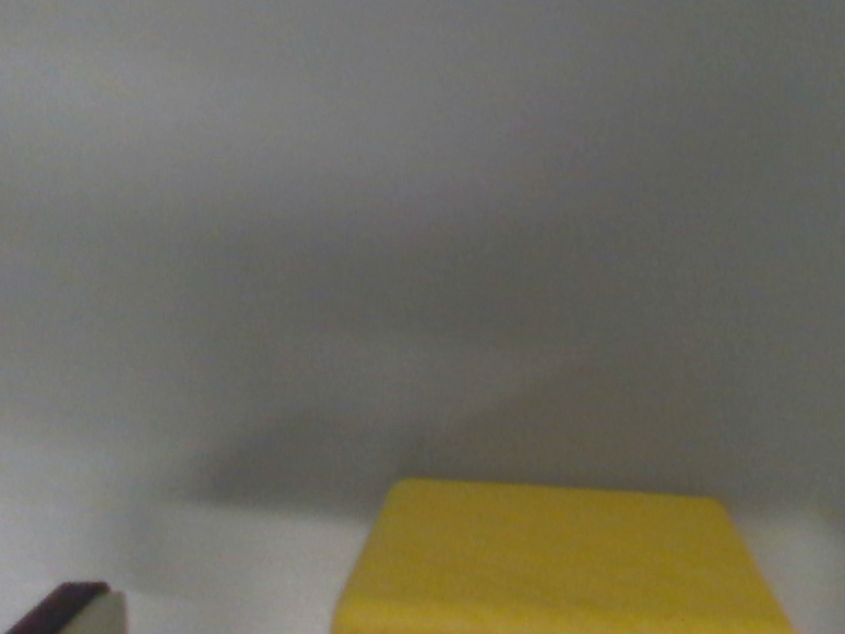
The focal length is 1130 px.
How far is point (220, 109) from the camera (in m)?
0.14
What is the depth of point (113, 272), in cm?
14.6
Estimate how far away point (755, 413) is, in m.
0.15
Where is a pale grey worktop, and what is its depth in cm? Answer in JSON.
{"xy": [492, 117], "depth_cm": 14.5}
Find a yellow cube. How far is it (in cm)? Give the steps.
Pixel: (561, 559)
Edges: (359, 556), (751, 556)
Size in the image = 751 - 359 = 392 px
Physical size ≈ 4.3 cm
Distance = focal length * physical size / size in the image = 1130 * 4.3 / 392 = 12.4 cm
